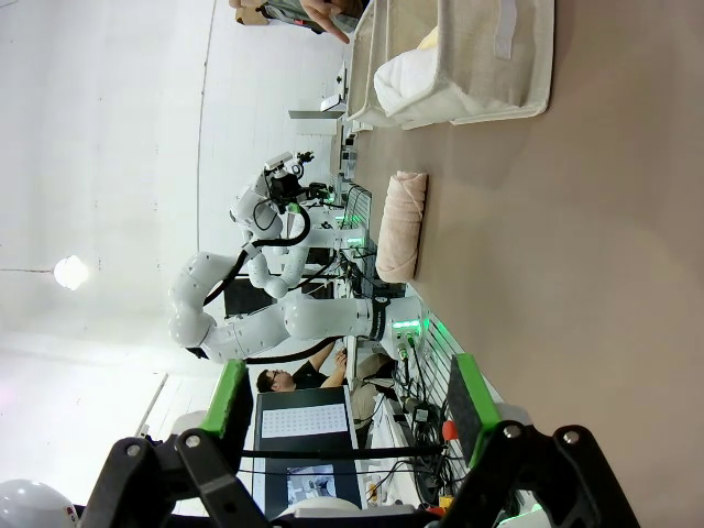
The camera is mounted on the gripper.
The cream towel at (400, 224) less wide than 5 cm? no
Longest visible extent of the cream towel at (400, 224) (cm)? roughly 21 cm
Which is nearer in depth, the basket at (474, 67) or the cream towel at (400, 224)? the basket
Let me check the distance from the cream towel at (400, 224) to the basket at (474, 67). I need it in cm. roughly 42 cm
